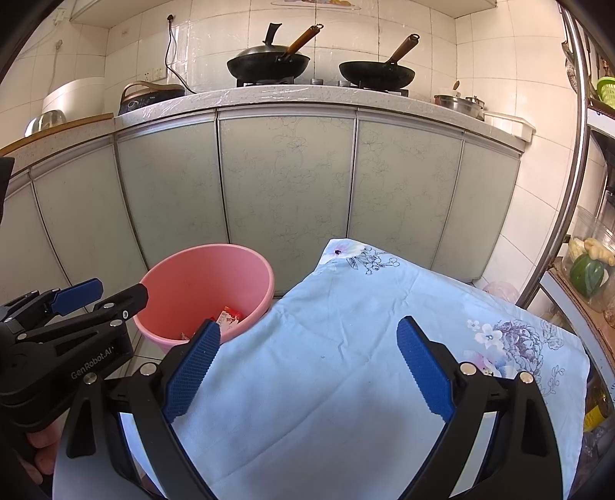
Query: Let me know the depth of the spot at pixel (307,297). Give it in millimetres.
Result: I'd estimate 314 millimetres.
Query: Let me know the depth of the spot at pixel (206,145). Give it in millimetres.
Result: I'd estimate 589 millimetres.
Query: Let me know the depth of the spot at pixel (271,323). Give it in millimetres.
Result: I'd estimate 270 millimetres.
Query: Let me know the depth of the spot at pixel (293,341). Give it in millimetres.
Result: I'd estimate 258 millimetres.
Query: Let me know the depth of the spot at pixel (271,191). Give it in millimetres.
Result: I'd estimate 690 millimetres.
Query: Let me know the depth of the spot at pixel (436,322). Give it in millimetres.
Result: I'd estimate 277 millimetres.
